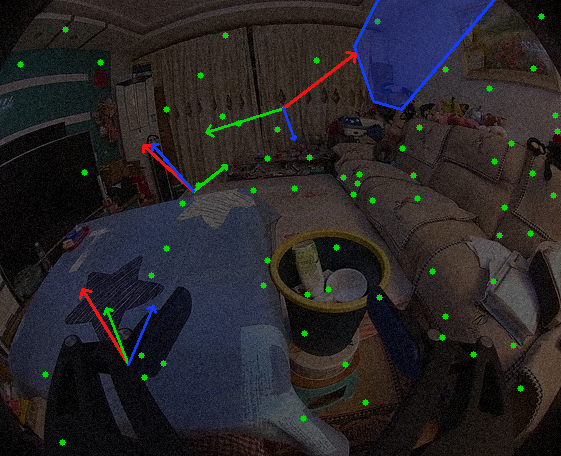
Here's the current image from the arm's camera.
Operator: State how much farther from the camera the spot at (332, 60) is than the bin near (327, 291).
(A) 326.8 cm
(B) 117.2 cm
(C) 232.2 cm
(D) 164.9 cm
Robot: D
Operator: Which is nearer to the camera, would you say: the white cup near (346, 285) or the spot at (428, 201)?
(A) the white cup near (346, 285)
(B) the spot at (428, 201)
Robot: A
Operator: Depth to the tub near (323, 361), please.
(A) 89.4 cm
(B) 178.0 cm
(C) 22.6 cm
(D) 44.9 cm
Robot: D
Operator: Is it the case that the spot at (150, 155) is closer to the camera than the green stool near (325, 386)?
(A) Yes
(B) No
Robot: B
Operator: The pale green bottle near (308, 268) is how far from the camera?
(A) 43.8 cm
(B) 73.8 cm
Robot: A
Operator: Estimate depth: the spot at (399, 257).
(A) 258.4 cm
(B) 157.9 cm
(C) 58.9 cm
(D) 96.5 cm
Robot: D
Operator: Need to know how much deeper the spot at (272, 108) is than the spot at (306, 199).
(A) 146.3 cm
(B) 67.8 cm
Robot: B
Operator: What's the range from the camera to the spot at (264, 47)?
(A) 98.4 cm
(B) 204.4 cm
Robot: B
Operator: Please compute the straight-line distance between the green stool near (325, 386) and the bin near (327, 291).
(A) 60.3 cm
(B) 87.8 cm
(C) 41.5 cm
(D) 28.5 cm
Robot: D
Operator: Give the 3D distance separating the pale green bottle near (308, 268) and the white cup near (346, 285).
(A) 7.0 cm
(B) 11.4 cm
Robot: B
